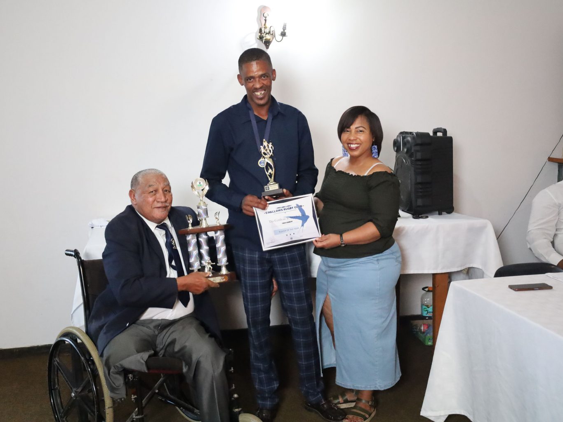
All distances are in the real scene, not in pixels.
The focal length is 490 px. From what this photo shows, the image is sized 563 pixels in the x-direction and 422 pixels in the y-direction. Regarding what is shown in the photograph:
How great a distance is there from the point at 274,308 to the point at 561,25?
3.03m

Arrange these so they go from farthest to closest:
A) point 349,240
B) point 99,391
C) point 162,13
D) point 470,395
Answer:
point 162,13 > point 99,391 > point 349,240 > point 470,395

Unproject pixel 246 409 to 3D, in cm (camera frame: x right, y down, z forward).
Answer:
(-19, 108, 264)

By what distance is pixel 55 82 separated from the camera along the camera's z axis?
3237mm

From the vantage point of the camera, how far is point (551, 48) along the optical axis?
3678 mm

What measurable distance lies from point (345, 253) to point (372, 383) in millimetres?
659

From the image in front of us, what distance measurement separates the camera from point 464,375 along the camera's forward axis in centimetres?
180

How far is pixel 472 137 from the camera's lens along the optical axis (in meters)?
3.65

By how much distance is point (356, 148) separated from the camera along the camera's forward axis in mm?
2265

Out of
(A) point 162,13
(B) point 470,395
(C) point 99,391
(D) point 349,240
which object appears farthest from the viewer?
(A) point 162,13

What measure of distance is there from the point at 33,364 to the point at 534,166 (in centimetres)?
394

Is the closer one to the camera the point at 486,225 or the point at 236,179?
the point at 236,179

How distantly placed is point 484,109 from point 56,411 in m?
3.39

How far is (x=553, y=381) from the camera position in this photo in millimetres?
1330

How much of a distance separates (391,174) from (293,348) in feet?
5.65

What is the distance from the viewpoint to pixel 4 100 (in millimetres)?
3220

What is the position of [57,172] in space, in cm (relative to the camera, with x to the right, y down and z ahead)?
(-153, -26, 332)

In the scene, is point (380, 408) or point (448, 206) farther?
point (448, 206)

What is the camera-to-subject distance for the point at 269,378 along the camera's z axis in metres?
2.48

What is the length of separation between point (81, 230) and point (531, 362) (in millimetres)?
2901

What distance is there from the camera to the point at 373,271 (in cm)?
225

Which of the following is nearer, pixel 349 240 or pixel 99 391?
pixel 349 240

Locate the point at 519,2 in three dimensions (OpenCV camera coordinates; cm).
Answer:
(175, -153, 360)
